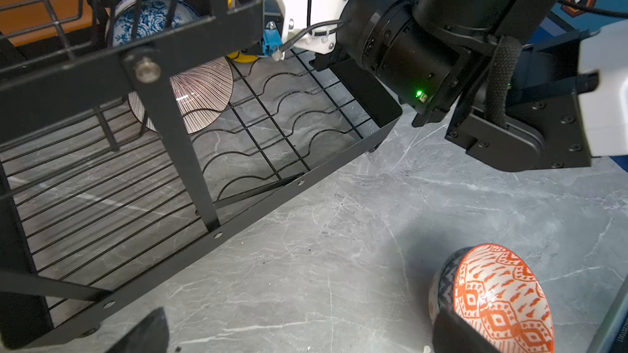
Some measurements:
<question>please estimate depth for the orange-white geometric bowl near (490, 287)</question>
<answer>30.2 centimetres.</answer>
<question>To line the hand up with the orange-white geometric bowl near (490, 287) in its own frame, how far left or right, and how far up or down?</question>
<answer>21.1 centimetres right / 15.9 centimetres down.</answer>
